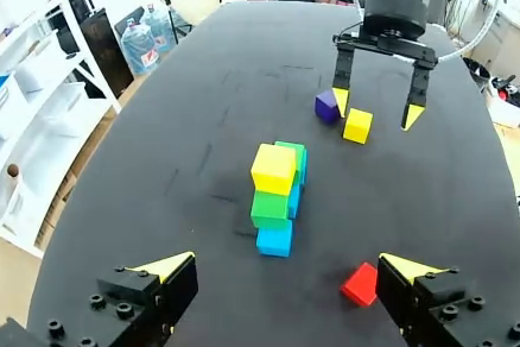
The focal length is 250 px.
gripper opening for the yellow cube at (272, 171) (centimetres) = 3.3
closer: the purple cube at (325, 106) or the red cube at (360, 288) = red cube
